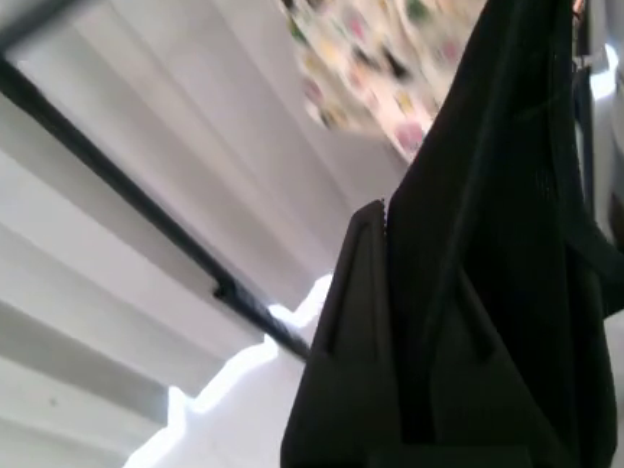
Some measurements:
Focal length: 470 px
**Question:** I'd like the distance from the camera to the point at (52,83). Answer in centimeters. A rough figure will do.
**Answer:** That's 88 centimeters.

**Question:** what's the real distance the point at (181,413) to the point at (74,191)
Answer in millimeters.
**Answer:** They're about 817 millimeters apart.

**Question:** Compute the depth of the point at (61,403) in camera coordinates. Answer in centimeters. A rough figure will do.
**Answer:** 133 centimeters.

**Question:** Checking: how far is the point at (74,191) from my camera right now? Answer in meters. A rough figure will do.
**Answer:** It's 1.02 meters away.

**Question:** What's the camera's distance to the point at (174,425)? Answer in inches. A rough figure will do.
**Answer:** It's roughly 58 inches from the lens.

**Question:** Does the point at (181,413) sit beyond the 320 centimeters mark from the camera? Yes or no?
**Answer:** No

